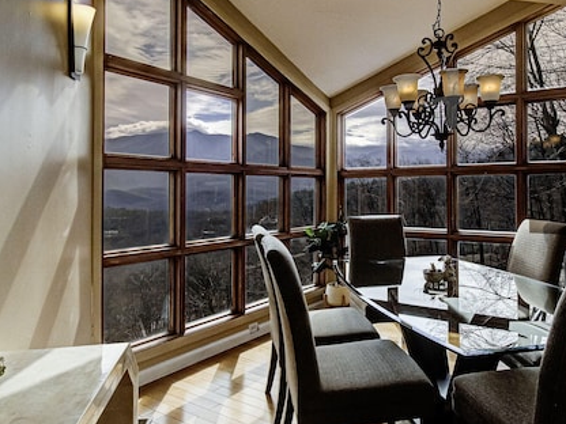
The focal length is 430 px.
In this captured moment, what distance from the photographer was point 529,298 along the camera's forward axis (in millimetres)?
2428

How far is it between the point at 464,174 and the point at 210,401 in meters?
3.08

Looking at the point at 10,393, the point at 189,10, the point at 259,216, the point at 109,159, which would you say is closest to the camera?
the point at 10,393

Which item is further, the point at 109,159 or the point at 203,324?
the point at 203,324

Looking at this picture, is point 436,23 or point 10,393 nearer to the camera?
point 10,393

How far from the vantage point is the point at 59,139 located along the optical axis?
2.29 metres

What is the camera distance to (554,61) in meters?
3.63

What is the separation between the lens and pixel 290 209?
4.63 m

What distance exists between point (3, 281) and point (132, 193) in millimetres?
1366

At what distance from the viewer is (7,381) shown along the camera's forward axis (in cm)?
140

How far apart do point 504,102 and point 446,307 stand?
8.44ft

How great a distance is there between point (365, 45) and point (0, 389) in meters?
3.85

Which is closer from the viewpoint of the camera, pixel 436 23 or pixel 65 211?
pixel 65 211

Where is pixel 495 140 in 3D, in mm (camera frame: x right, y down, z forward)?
(2066, -692, 3976)

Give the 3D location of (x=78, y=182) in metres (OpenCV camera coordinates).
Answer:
(-1.13, -0.17, 2.54)

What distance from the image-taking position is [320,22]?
373 cm

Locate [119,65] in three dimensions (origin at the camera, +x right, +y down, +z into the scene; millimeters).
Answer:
(-1063, -963, 2934)

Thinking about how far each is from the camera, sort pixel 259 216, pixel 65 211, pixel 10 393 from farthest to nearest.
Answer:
1. pixel 259 216
2. pixel 65 211
3. pixel 10 393

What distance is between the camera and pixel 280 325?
217 cm

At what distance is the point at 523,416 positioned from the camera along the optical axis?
1489 mm

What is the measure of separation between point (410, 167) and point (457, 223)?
796mm

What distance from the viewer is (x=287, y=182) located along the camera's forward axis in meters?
4.57

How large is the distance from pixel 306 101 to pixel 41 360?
3.93 m
